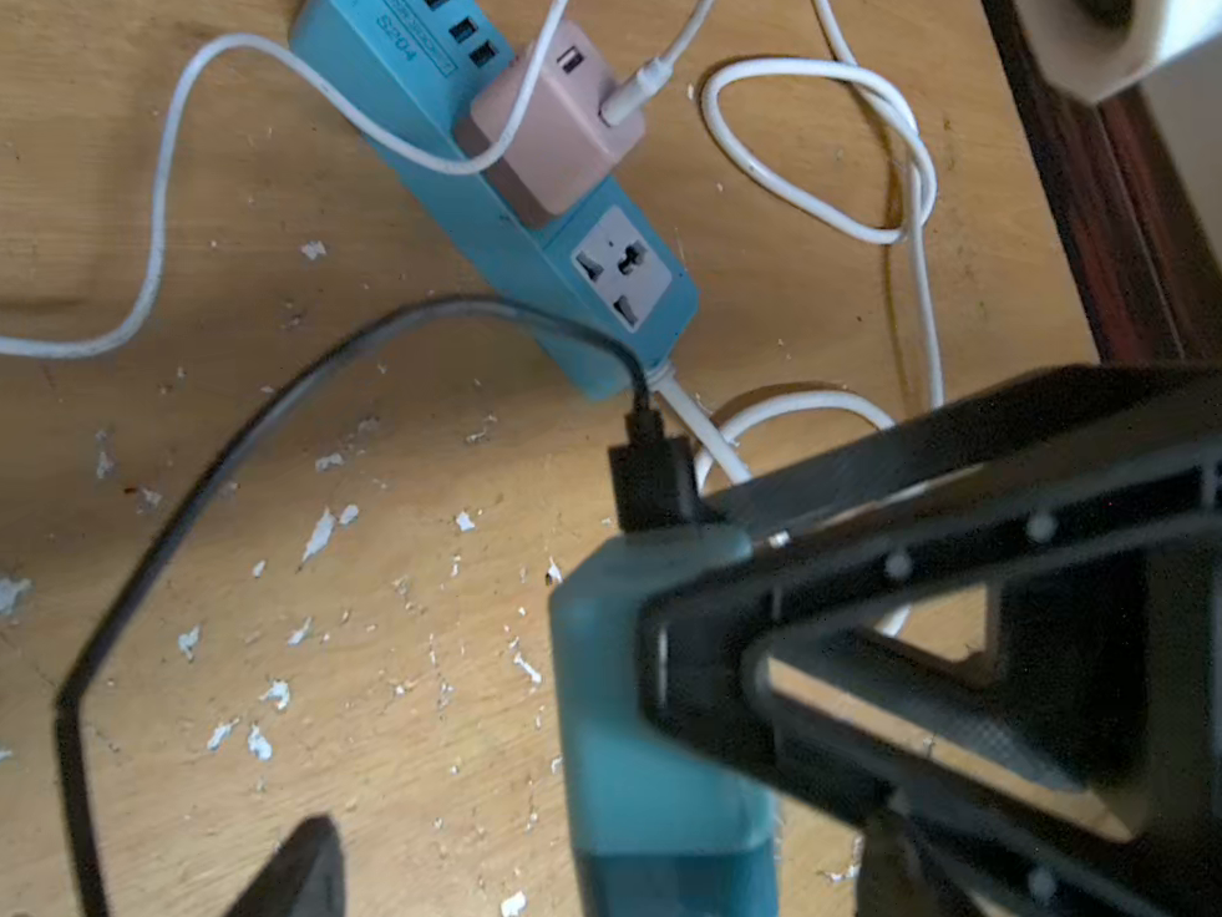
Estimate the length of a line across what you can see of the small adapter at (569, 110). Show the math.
Real size ≈ 4.8 cm
Opposite edges: (490, 179), (614, 73)
Apparent size = √((614 - 490)² + (179 - 73)²) = 163 px
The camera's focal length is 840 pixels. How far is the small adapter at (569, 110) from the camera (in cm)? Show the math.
Distance from the camera = focal length × real size / apparent size = 840 × 4.8 / 163 = 24.7 cm
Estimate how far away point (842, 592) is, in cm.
9.6
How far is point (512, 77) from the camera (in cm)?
23.6
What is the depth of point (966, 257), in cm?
51.2
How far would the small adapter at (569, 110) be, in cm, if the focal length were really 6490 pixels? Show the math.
Distance from the camera = focal length × real size / apparent size = 6490 × 4.8 / 163 = 191.1 cm
